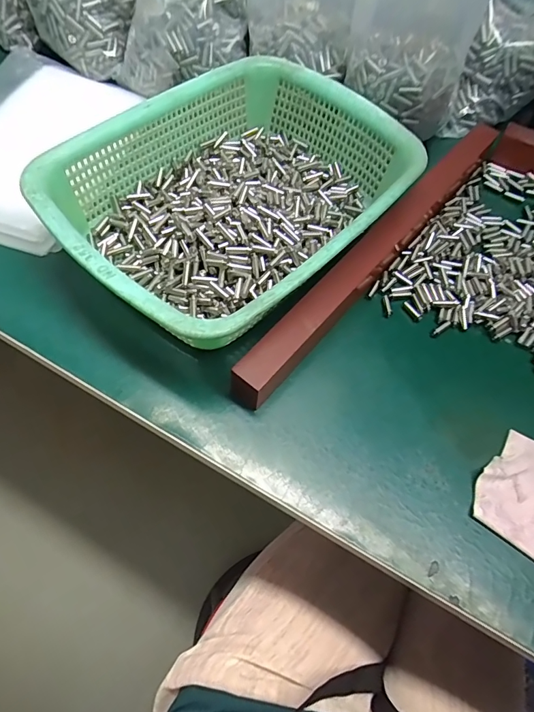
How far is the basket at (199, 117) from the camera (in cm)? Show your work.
Endpoints: (108, 290), (348, 87)
Physical size ≈ 27.3 cm
Size in pixels = √((348 − 108)² + (290 − 87)²) = 314 px
Focal length ≈ 420 px
Distance = focal length × physical size / size in pixels = 420 × 27.3 / 314 = 36.5 cm
